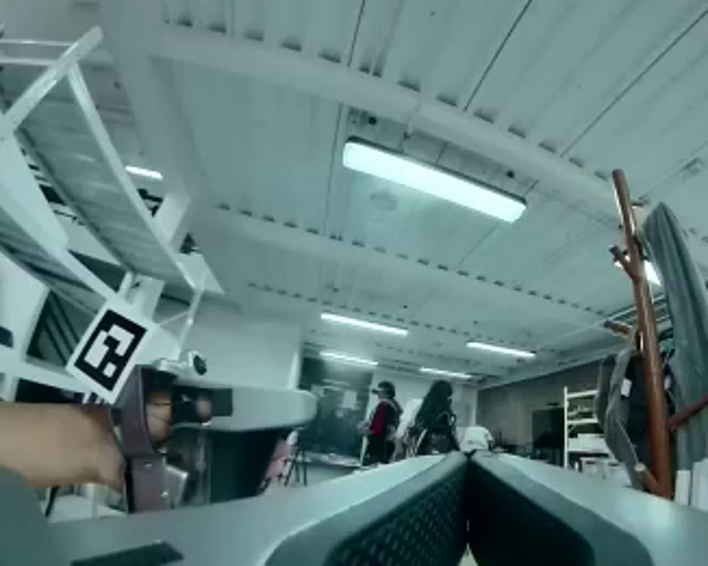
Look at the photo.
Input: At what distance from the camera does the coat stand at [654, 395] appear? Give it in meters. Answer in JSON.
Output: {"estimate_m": 0.37}
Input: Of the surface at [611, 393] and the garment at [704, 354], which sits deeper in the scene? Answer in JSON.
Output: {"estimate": "surface at [611, 393]"}
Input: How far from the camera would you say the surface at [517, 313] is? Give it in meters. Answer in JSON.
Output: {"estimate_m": 3.93}
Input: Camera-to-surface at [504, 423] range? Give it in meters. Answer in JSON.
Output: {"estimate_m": 4.69}
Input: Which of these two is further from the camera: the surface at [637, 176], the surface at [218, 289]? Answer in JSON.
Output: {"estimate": "surface at [218, 289]"}
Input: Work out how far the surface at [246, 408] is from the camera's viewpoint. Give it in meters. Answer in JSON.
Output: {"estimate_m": 0.24}
